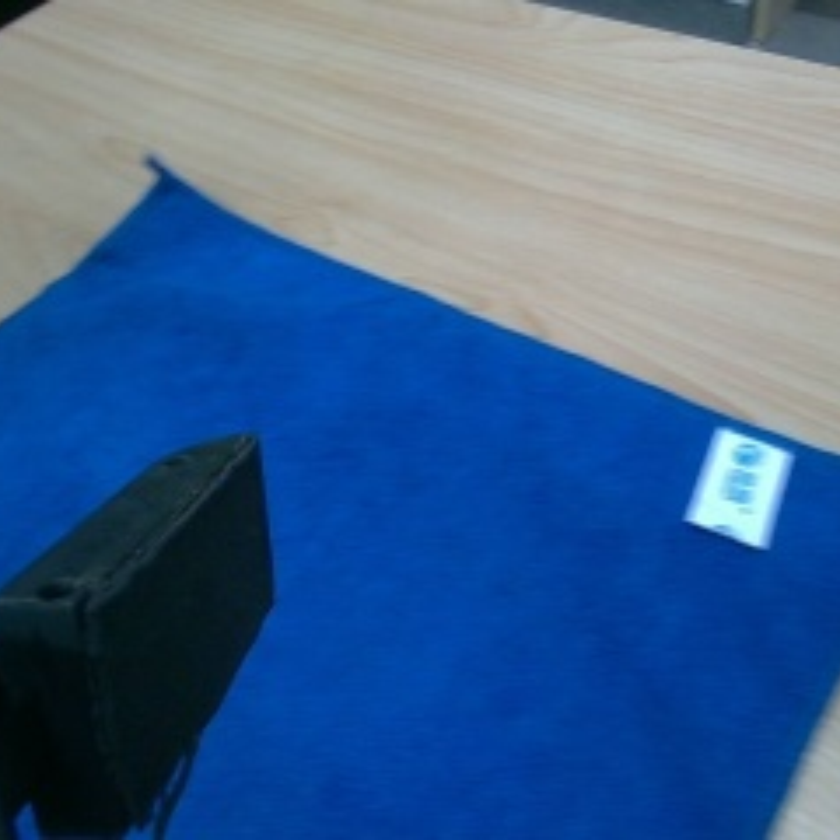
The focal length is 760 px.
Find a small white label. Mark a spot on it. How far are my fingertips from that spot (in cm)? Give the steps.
Where the fingertips would meet: pixel (580, 463), depth ≈ 11.2 cm
Small white label: pixel (740, 484), depth ≈ 21.0 cm
Ahead = object depth − fingertip depth = 21.0 − 11.2 = 9.8 cm
Right of the fingertips ≈ 5.2 cm
Down from the fingertips ≈ 1.2 cm
Total distance = √(ahead² + right² + down²) = √(9.8² + 5.2² + 1.2²) = 11.2 cm
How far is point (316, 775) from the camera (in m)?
0.178
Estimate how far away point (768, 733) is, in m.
0.172
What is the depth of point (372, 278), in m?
0.278
